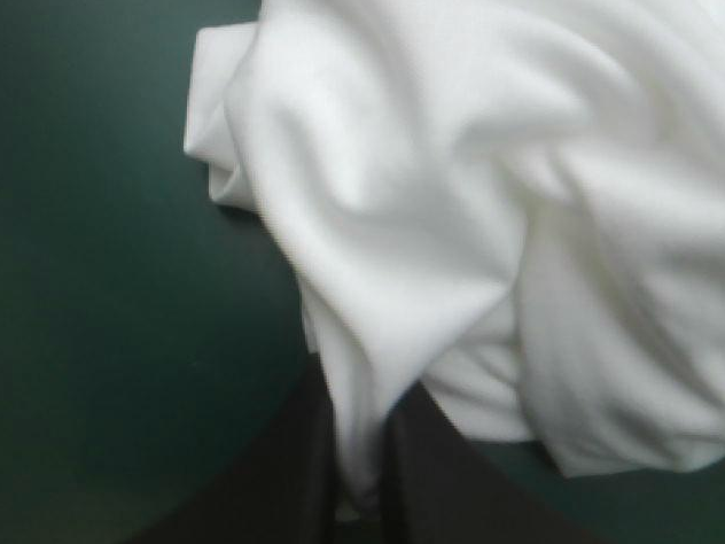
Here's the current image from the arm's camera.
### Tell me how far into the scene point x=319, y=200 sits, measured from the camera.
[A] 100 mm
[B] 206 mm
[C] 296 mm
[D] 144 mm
[A]

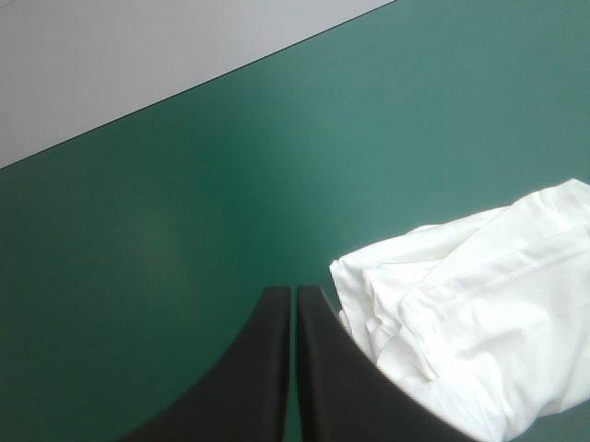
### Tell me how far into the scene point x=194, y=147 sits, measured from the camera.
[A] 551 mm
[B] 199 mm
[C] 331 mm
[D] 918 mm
[A]

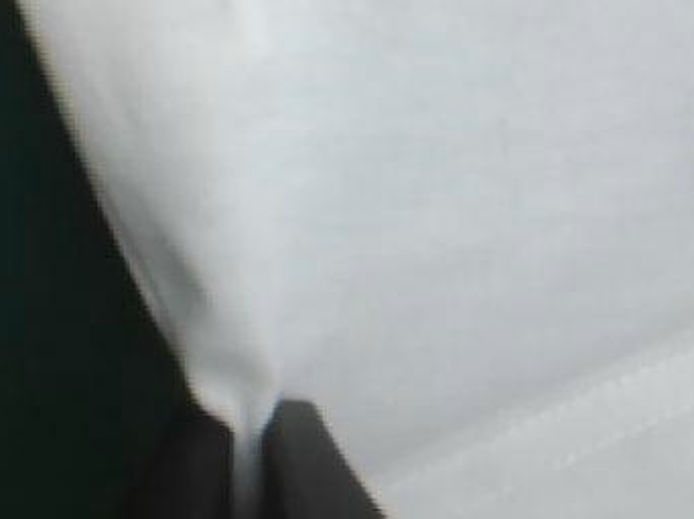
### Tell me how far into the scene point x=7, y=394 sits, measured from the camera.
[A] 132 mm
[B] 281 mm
[A]

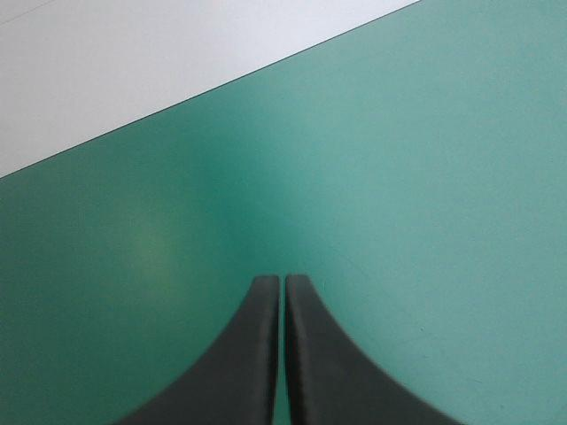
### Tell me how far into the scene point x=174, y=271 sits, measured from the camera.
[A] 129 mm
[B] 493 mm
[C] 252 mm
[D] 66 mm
[B]

